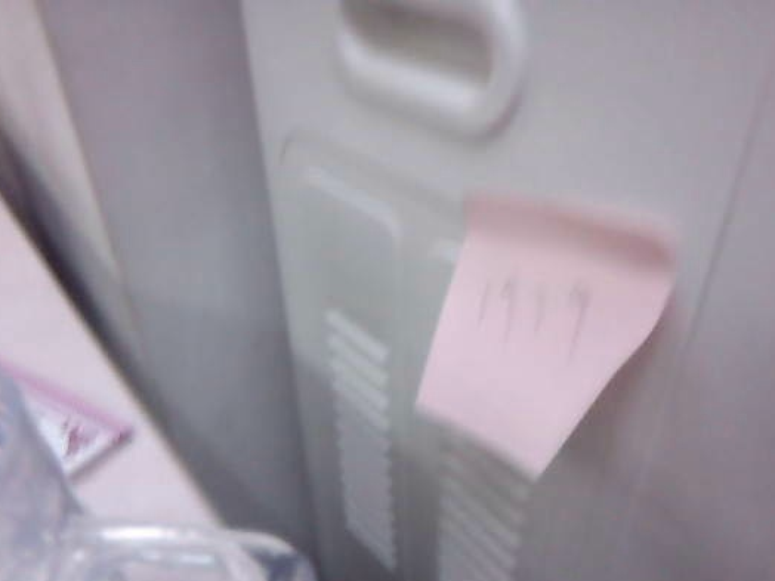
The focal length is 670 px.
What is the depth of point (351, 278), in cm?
29.3
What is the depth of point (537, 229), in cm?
18.9
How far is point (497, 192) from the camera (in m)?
0.198
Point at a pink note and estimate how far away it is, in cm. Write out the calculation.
Position in the image: (561, 289)
Edge pixels: (513, 461), (579, 210)
Size in pixels = sqrt((579 - 513)^2 + (461 - 210)^2) = 260 px
Real size ≈ 6.9 cm
Depth = focal length * real size / size in pixels = 670 * 6.9 / 260 = 17.8 cm
